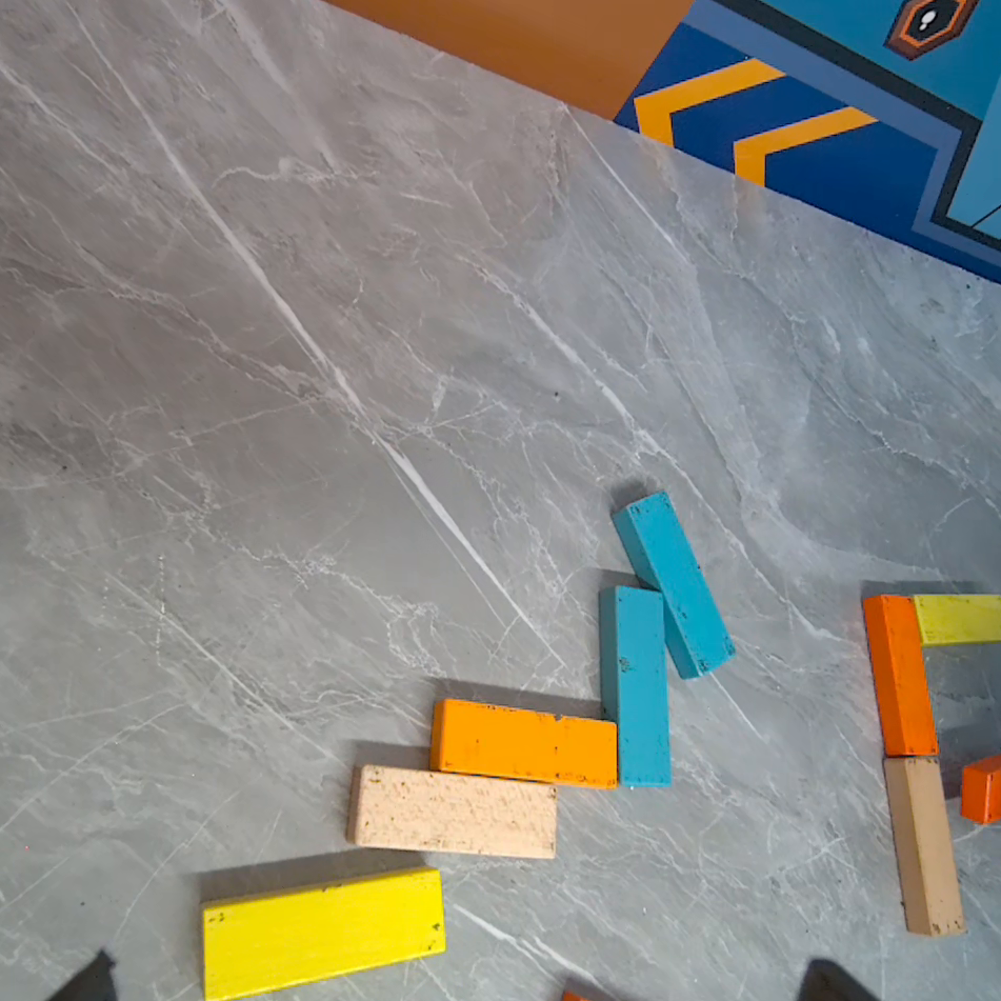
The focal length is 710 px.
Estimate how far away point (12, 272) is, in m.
0.277
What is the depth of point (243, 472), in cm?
29.7
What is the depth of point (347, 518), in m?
0.312
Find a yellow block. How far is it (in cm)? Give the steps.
Position in the image: (328, 931)
Opposite edges: (203, 954), (443, 914)
Span in the image = √((443 - 203)² + (954 - 914)²) = 243 px
Physical span ≈ 8.6 cm
Depth = focal length × physical span / span in the image = 710 × 8.6 / 243 = 25.1 cm
